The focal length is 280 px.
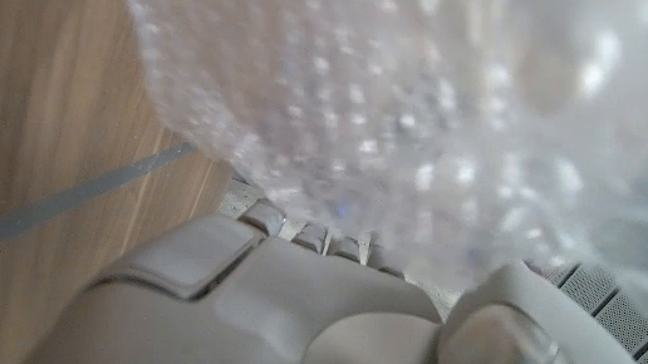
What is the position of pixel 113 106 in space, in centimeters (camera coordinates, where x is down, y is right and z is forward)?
(-4.5, -13.5, 20.4)

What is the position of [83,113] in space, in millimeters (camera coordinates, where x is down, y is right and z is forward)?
(-36, -138, 184)

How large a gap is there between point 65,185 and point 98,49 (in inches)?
3.23

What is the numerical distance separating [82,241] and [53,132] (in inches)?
4.18

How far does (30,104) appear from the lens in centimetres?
15.3

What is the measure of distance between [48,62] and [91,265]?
0.184 metres

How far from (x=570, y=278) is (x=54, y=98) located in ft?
5.643

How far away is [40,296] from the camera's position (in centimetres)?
22.6

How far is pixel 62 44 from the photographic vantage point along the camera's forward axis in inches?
6.00

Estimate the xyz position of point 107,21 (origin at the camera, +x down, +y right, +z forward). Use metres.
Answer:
(-0.079, -0.114, 0.169)

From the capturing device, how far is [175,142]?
0.312m

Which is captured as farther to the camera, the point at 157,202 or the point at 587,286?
the point at 587,286

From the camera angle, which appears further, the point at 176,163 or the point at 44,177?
the point at 176,163

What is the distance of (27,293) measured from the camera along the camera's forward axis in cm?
21.1

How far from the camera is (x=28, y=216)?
18.2cm

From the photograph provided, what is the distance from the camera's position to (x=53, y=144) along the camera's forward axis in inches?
6.89

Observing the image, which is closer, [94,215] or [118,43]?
[118,43]

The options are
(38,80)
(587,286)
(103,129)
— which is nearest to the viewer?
(38,80)

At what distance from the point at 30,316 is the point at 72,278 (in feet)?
0.106

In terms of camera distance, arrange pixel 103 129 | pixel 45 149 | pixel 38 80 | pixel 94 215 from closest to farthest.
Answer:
pixel 38 80 → pixel 45 149 → pixel 103 129 → pixel 94 215

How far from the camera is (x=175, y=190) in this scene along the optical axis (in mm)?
373

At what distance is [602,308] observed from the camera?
1.025m

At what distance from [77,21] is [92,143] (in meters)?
0.074
